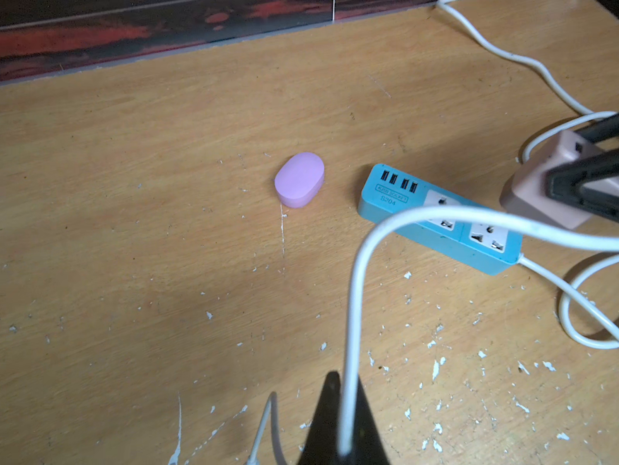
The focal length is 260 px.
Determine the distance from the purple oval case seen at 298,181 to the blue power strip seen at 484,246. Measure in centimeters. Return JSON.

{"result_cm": 18.8}

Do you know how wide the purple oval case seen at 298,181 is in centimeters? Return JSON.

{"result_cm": 6.1}

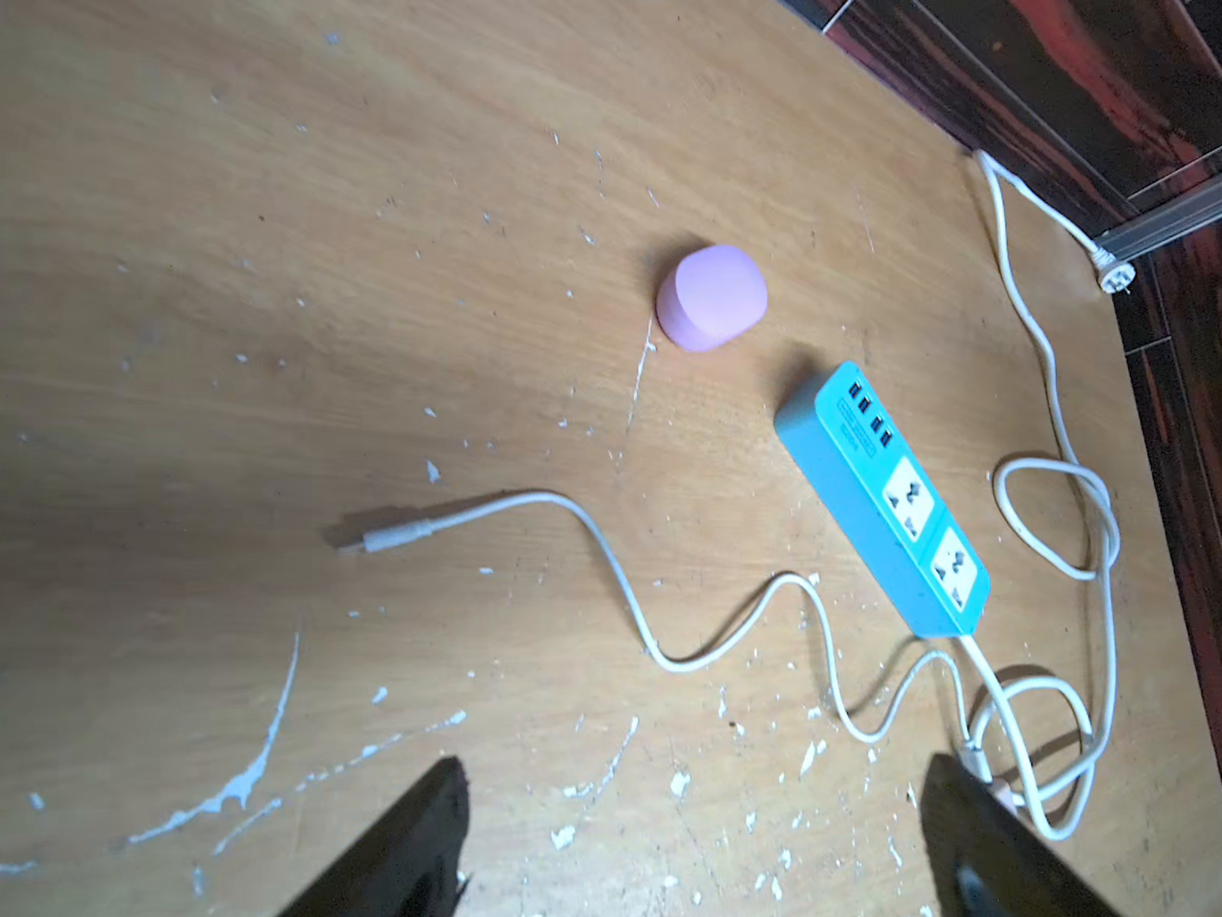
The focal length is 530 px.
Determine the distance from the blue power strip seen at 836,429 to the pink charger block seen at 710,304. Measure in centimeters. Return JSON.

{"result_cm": 8.7}

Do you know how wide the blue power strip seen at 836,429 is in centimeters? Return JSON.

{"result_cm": 5.7}

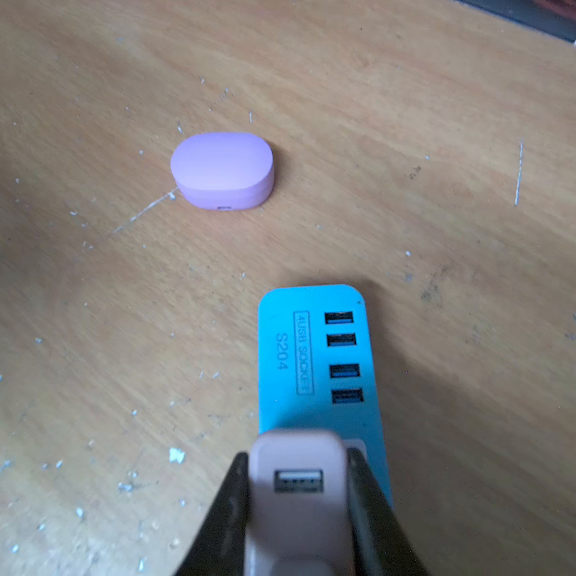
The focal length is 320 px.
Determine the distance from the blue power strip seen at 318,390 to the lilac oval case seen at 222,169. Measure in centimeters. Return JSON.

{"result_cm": 12.5}

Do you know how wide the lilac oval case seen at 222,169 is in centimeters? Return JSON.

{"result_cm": 5.9}

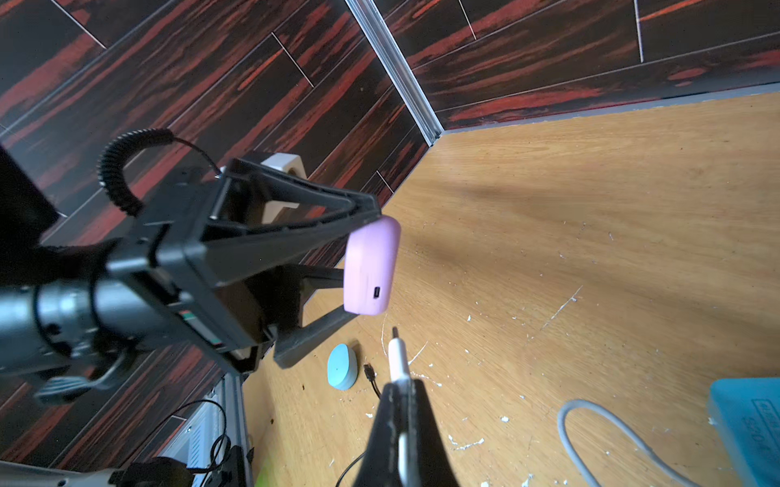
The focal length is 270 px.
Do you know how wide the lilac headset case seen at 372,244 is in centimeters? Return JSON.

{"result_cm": 2.5}

